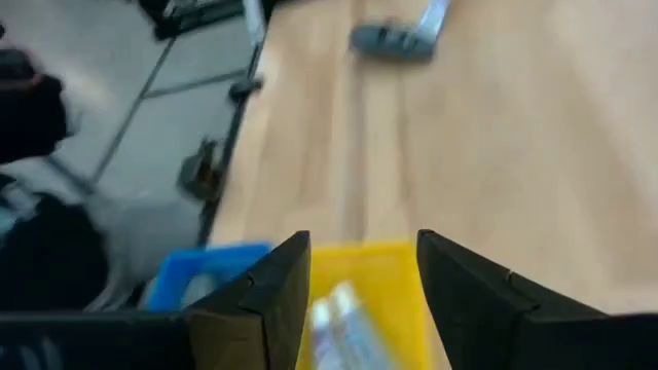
Along the gripper's forward direction, how far do the fingertips have left to the yellow bin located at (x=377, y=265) in centimeters?

13.6 cm

What's the approach distance from the fingertips to the blue basket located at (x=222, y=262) in centimeters?

16.8 cm

The yellow bin is the target. How far do I shift sideways and vertically to align in centimeters?

right by 2.7 cm / down by 9.8 cm

Determine the left-right offset of the blue basket from the fingertips. In centimeters, please.

left by 11.1 cm

Please report the up or down distance, in the wrist camera image, between the gripper's pointing line and the blue basket. In centimeters, please.

down by 11.7 cm

